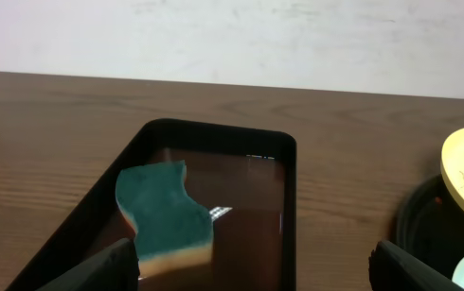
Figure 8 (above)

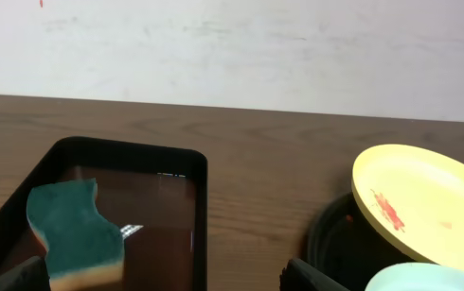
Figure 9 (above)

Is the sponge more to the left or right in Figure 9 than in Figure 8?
left

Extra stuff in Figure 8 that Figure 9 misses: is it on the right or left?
left

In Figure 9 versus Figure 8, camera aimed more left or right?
right

